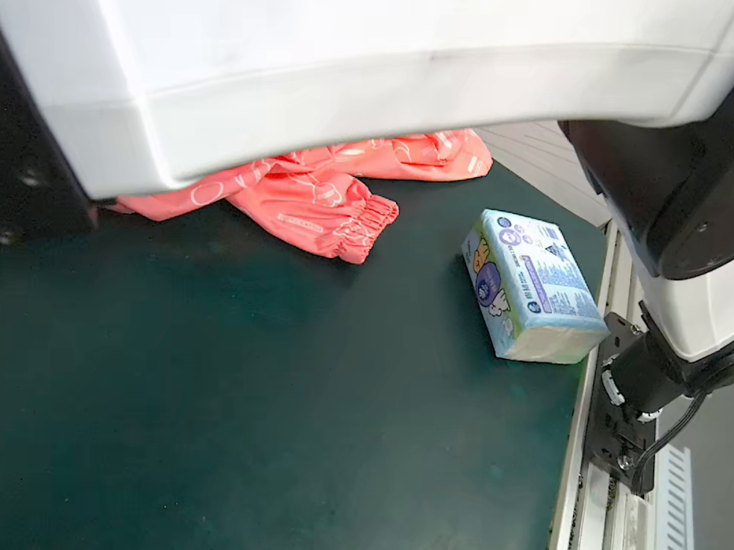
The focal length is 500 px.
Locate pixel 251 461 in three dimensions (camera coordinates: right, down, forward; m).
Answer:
(-0.073, 0.114, 0.326)

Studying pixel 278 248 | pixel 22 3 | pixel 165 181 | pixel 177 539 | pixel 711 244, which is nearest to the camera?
pixel 22 3

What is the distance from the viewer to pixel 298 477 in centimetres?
32.9

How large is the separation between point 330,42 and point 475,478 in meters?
0.33

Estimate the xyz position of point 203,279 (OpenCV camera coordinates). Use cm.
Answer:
(-12.2, 0.6, 40.5)

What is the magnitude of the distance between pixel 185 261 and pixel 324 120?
0.31m

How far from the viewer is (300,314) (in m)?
0.41

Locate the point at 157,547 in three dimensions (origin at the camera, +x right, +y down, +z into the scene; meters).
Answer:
(-0.115, 0.143, 0.281)

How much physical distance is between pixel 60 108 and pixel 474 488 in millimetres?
339

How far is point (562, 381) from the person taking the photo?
46.4 centimetres

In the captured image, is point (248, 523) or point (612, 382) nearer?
point (248, 523)

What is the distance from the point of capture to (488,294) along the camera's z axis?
0.47 m

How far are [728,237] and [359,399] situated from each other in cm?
26.5

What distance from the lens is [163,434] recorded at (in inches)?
12.65

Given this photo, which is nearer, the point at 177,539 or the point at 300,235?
the point at 177,539

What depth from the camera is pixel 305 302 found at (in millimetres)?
424

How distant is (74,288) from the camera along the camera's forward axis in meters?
0.36

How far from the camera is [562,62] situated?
0.14 metres

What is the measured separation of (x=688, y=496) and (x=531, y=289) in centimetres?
24.1

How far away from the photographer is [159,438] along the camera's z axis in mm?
319

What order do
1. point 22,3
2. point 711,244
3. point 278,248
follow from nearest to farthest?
1. point 22,3
2. point 711,244
3. point 278,248

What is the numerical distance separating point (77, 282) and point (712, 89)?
14.90 inches

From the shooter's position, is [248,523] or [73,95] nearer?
[73,95]
